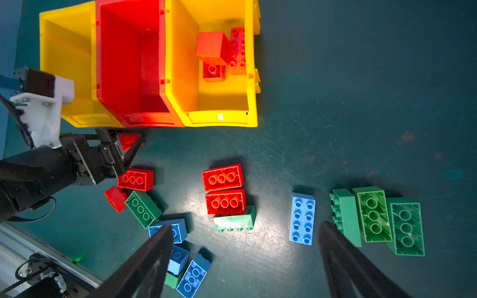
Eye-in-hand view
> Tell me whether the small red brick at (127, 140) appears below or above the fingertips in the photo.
above
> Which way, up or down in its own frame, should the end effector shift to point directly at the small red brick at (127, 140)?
down
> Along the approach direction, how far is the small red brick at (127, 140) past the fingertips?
7.8in
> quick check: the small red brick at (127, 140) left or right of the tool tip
left
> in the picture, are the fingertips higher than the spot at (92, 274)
yes
